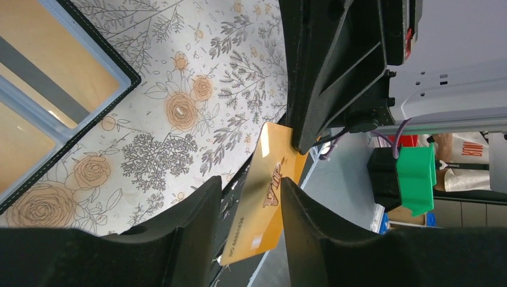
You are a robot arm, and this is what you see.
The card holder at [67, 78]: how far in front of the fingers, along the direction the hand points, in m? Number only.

0.081

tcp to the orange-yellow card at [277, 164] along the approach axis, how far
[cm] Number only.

0.9

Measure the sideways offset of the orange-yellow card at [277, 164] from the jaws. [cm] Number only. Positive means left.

-1.5

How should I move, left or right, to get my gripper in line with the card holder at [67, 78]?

left

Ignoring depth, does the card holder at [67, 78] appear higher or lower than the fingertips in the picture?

higher

